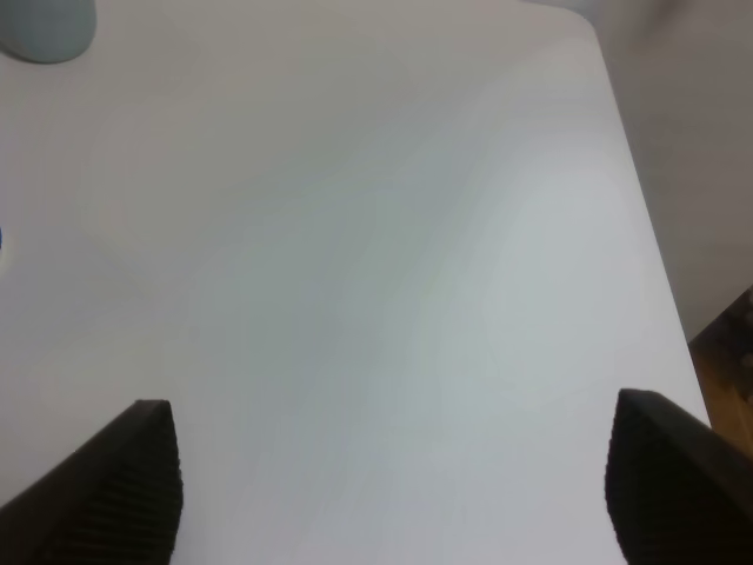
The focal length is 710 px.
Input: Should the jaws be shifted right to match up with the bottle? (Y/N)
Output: N
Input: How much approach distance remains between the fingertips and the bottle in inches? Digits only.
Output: 14.0
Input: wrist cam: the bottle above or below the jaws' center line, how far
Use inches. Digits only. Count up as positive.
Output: 1.9
